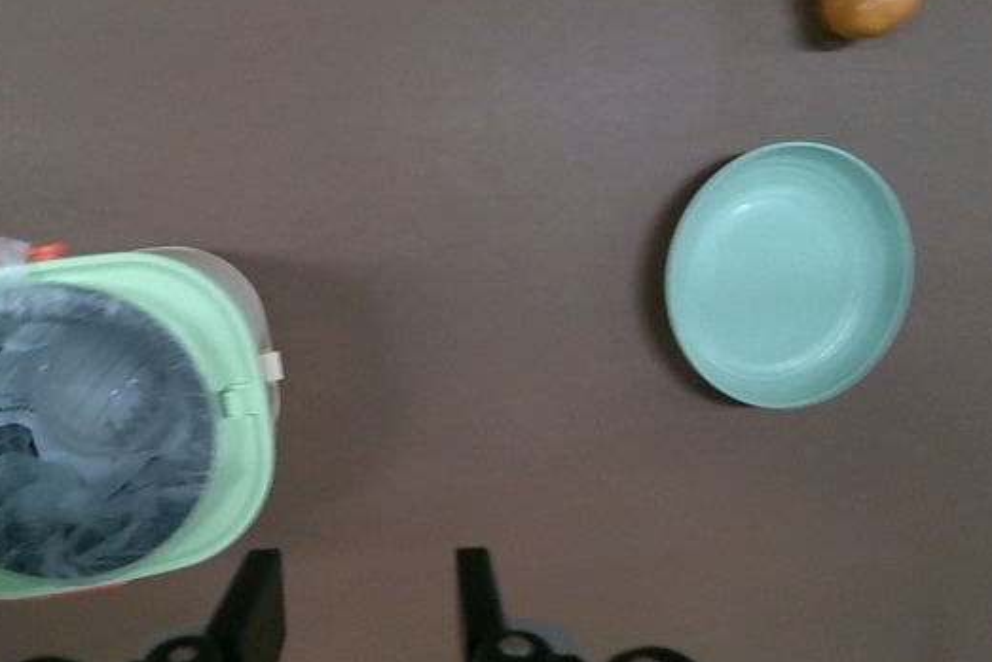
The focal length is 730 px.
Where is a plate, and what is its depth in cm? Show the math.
Position in the image: (788, 270)
Endpoints: (789, 143), (789, 406)
Size in the image = 406 - 143 = 263 px
Physical size ~ 19.9 cm
Distance from the camera = focal length * physical size / size in the image = 730 * 19.9 / 263 = 55.2 cm
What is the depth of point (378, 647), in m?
0.560
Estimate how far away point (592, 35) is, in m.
0.520
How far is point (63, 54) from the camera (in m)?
0.473
